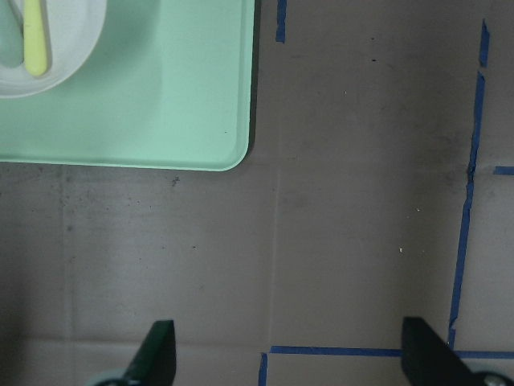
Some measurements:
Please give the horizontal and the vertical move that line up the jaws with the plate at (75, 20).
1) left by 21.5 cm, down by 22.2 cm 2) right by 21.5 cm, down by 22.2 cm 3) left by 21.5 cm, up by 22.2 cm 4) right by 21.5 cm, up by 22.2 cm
3) left by 21.5 cm, up by 22.2 cm
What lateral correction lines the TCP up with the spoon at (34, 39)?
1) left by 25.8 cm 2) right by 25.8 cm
1) left by 25.8 cm
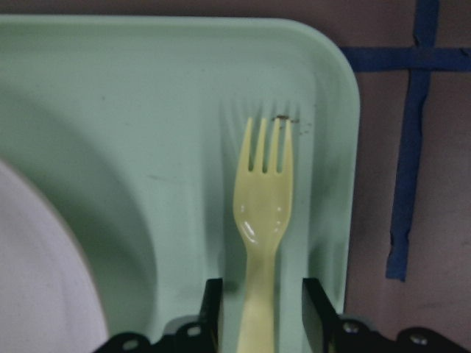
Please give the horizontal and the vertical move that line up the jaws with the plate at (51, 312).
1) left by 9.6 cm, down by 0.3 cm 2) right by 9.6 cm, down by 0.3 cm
1) left by 9.6 cm, down by 0.3 cm
